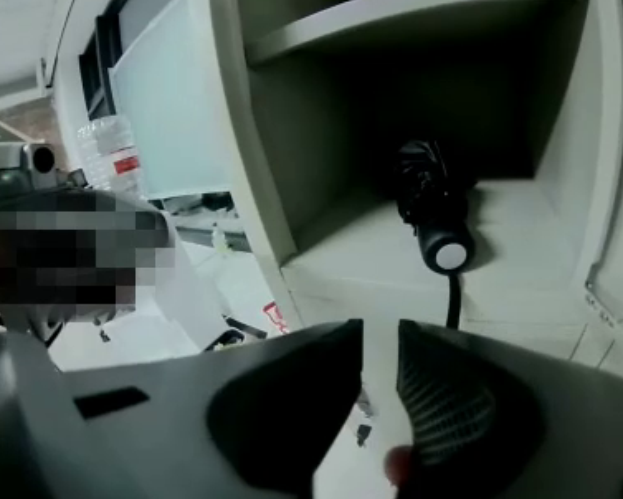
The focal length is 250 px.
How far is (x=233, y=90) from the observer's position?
6.87 inches

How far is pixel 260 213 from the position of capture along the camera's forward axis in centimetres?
22.0

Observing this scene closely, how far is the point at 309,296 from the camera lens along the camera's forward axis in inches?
9.73

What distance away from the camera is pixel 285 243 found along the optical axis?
0.809 feet

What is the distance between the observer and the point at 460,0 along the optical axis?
9.0 centimetres

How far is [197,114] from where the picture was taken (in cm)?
134.5

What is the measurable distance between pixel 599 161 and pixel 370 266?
177 millimetres

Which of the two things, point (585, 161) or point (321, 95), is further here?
point (321, 95)

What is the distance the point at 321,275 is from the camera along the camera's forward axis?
220 millimetres

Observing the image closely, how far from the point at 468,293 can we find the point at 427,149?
141mm

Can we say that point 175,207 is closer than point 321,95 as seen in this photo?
No

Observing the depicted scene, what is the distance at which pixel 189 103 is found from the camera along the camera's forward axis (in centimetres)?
134.9

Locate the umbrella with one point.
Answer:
(428, 212)

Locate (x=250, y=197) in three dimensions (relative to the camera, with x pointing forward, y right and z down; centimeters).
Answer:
(21.4, -5.3, -4.3)

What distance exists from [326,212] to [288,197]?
67mm

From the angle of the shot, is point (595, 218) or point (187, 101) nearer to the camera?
point (595, 218)

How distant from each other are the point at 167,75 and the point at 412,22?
1.867m

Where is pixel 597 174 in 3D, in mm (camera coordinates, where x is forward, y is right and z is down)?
(70, 142, -31)
